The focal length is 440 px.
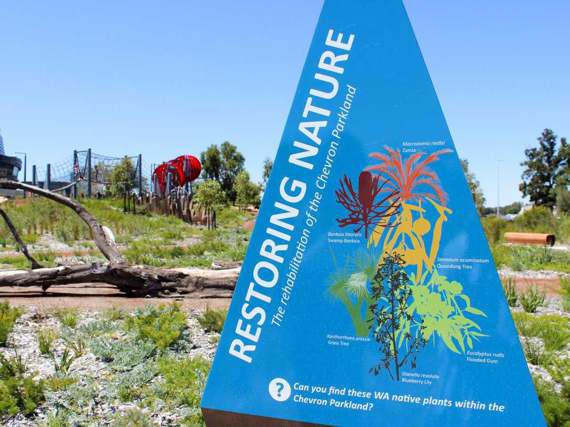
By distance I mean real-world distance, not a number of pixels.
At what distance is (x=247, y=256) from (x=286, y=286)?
1.07ft

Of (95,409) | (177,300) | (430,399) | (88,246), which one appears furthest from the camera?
(88,246)

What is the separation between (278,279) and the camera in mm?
2822

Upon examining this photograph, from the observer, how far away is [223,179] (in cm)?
5291

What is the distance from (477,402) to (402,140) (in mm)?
1585

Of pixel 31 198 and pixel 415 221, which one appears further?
pixel 31 198

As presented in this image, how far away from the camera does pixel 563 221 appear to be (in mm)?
20061

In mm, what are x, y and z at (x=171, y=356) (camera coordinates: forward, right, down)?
(4453, -1133, 1435)

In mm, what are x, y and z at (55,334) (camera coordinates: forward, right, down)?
(5270, -2699, 1432)

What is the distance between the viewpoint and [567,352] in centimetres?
453

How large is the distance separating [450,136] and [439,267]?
0.78 meters

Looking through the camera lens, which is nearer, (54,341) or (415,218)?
(415,218)

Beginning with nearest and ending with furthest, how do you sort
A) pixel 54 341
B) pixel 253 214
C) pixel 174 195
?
pixel 54 341, pixel 174 195, pixel 253 214

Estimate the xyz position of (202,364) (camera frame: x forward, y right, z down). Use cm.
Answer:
(409, -76, 139)

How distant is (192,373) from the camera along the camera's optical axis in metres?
3.91

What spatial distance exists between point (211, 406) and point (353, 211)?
152 cm

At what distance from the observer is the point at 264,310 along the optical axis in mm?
2822

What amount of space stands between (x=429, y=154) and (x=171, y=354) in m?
3.29

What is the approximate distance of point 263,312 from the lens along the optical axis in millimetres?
2820

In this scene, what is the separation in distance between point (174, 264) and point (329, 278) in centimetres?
866

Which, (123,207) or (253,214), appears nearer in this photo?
(123,207)

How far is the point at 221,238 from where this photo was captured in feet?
60.8

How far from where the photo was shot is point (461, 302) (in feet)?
8.43
